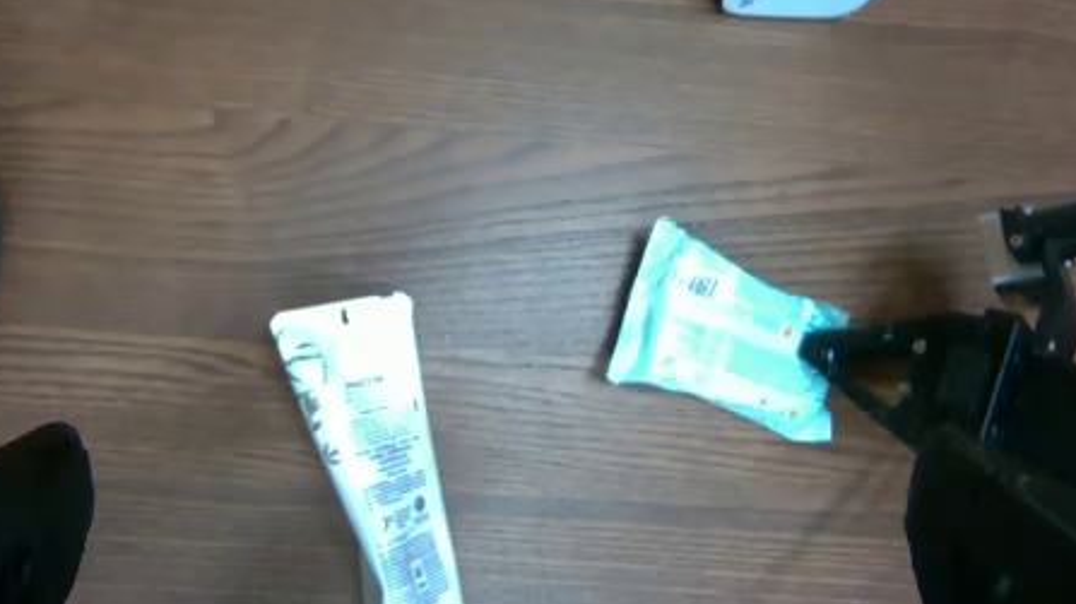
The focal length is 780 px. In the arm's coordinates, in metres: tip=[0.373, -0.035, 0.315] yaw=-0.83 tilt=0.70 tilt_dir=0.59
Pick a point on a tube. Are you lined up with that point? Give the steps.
Tube: pixel (347, 338)
Spot straight below the gripper: (408, 402)
Offset right in the image ≈ -0.031 m
Offset up in the image ≈ 0.031 m
Image right, in the arm's axes = (cos(yaw), sin(yaw)) = (cos(-0.83), sin(-0.83)) = (0.675, -0.738)
Image up, in the arm's axes = (-sin(yaw), cos(yaw)) = (0.738, 0.675)
Move = offset right × image right + offset up × image up = -0.031 × (0.675, -0.738) + 0.031 × (0.738, 0.675) = (0.002, 0.044) m
Goal = tip + move = (0.373, -0.035) + (0.002, 0.044) = (0.375, 0.009) m
Distance to move = √(0.002² + 0.044²) = 0.044 m
Lined up (within 0.02 m)? 0.044 ≥ 0.02, so no
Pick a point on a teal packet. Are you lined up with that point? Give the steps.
Teal packet: pixel (716, 326)
Spot straight below the gripper: (408, 402)
Offset right in the image ≈ 0.162 m
Offset up in the image ≈ 0.040 m
Image right, in the arm's axes = (cos(yaw), sin(yaw)) = (cos(-0.83), sin(-0.83)) = (0.675, -0.738)
Image up, in the arm's axes = (-sin(yaw), cos(yaw)) = (0.738, 0.675)
Move = offset right × image right + offset up × image up = 0.162 × (0.675, -0.738) + 0.040 × (0.738, 0.675) = (0.139, -0.093) m
Goal = tip + move = (0.373, -0.035) + (0.139, -0.093) = (0.512, -0.128) m
Distance to move = √(0.139² + (-0.093)²) = 0.167 m
Lined up (within 0.02 m)? 0.167 ≥ 0.02, so no
